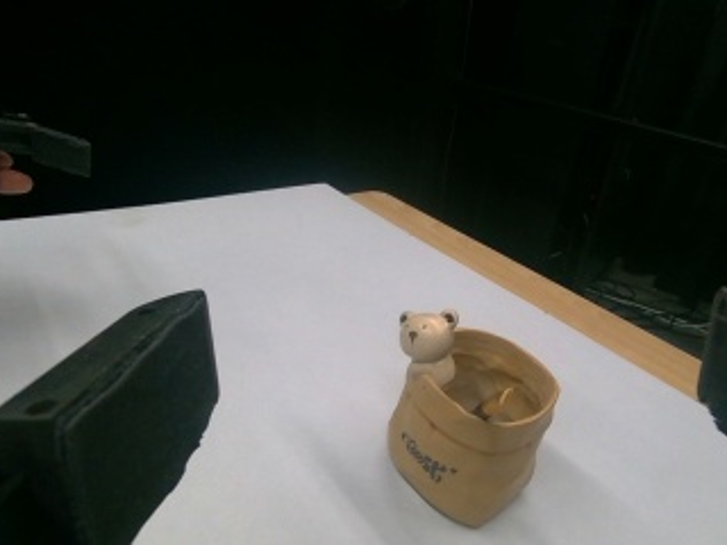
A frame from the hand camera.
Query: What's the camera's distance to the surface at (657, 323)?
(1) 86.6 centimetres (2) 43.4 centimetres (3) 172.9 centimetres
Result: 3
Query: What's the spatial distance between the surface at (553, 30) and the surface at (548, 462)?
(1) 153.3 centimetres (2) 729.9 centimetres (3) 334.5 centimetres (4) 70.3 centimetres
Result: 1
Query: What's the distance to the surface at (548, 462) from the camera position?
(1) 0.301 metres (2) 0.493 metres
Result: 1
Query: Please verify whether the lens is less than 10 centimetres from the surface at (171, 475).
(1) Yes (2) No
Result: 1
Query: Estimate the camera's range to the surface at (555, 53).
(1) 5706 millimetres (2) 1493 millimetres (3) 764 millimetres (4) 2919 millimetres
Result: 2
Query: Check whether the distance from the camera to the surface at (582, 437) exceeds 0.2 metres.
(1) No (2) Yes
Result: 2
